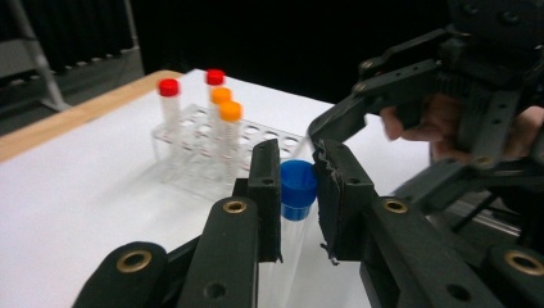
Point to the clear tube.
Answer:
(291,236)

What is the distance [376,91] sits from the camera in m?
0.171

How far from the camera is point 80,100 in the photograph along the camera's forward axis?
1726 millimetres

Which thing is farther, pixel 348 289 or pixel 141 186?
pixel 141 186

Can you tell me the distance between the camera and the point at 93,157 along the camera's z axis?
371 mm

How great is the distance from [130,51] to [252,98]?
2.437m

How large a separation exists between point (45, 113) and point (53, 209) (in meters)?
1.686

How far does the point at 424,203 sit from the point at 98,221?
30.4cm

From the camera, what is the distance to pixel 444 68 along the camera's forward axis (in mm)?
168

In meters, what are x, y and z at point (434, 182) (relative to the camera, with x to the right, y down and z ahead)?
(0.071, 0.012, 0.121)

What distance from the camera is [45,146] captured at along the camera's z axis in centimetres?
37.9

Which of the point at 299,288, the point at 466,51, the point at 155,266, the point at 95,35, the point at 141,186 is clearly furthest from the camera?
the point at 95,35

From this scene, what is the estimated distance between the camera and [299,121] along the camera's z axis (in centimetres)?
48.1

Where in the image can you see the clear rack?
[212,150]

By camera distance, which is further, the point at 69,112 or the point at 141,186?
the point at 69,112

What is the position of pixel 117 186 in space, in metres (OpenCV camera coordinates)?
(-0.184, 0.038, 0.330)

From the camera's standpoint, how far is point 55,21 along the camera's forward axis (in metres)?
1.858

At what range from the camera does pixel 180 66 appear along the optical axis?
1.298 m

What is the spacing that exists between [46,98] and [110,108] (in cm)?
157.8
